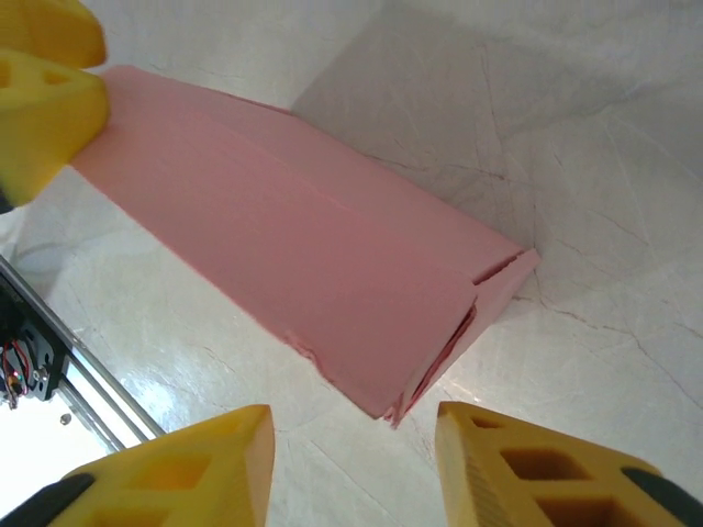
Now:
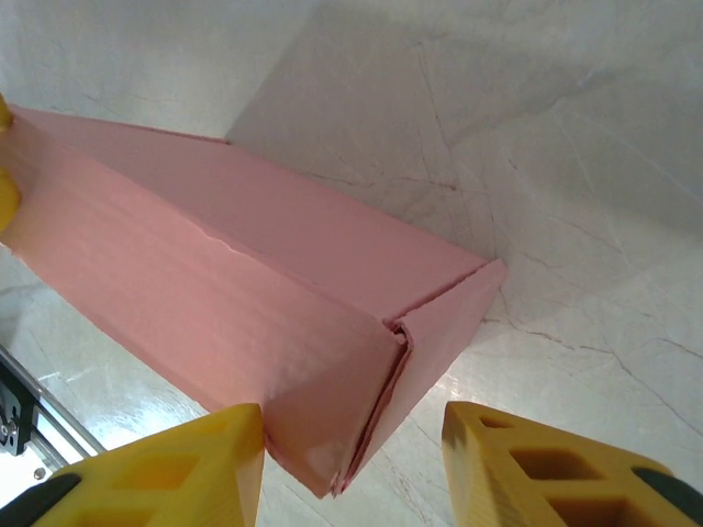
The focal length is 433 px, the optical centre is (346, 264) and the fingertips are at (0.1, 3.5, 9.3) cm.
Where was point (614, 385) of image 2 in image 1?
[630, 363]
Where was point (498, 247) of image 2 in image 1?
[537, 234]
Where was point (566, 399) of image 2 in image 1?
[585, 373]
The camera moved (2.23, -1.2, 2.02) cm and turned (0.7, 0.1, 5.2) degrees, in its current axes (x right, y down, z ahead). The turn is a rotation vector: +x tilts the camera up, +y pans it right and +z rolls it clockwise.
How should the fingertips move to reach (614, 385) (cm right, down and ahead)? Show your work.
Match in image 1: (630, 363)
Lens distortion: small
With the camera's turn undone = (630, 363) rotated by (-0.7, -0.1, -5.2) degrees = (638, 342)
Disparity in y = 342 − 385 = -43 px
Pixels from centre = 342 − 264 = 78 px
Depth = (focal length × move down − pixels from centre × move ahead) ÷ disparity = (433 × (-1.2) − 78 × 2.02) ÷ (-43) = (-519.6 − 157.56) ÷ (-43) = -677.16 ÷ (-43) = 15.7 cm
Right of the camera = (x − centre x) × depth ÷ focal length = (614 − 346) × 15.7 ÷ 433 = 9.7 cm
Down from the camera = (y − centre y) × depth ÷ focal length = (385 − 264) × 15.7 ÷ 433 = 4.4 cm
From the fingertips = (right, down, depth) − fingertips = (9.7, 4.4, 15.7) − (0.1, 3.5, 9.3) = (9.6, 0.9, 6.4) cm
Would closing now pinch that exact spot? no
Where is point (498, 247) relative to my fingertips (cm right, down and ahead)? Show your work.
Match in image 1: (537, 234)
Lens distortion: small
With the camera's turn undone = (537, 234) rotated by (-0.7, -0.1, -5.2) degrees = (533, 222)
Disparity in x = 533 − 498 = 35 px
Pixels from centre = 533 − 346 = 187 px
Depth = (focal length × move right − pixels from centre × move ahead) ÷ disparity = (433 × 2.23 − 187 × 2.02) ÷ 35 = (965.59 − 377.74) ÷ 35 = 587.85 ÷ 35 = 16.8 cm
Right of the camera = (x − centre x) × depth ÷ focal length = (498 − 346) × 16.8 ÷ 433 = 5.9 cm
Down from the camera = (y − centre y) × depth ÷ focal length = (247 − 264) × 16.8 ÷ 433 = -0.7 cm
From the fingertips = (right, down, depth) − fingertips = (5.9, -0.7, 16.8) − (0.1, 3.5, 9.3) = (5.8, -4.2, 7.5) cm
Would closing now pinch that exact spot? no
